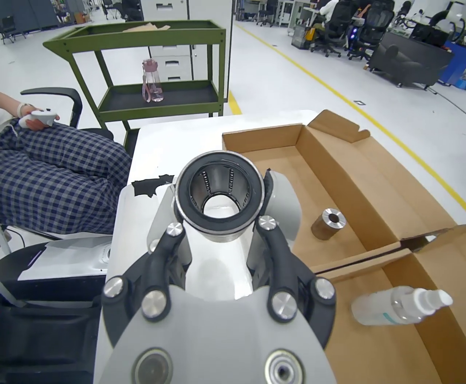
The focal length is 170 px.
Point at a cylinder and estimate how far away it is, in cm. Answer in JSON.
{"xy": [332, 220], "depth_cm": 29.7}
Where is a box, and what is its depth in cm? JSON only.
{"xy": [334, 166], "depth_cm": 35.8}
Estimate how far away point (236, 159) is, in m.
0.12
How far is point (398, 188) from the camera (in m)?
0.41
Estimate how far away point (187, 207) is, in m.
0.10
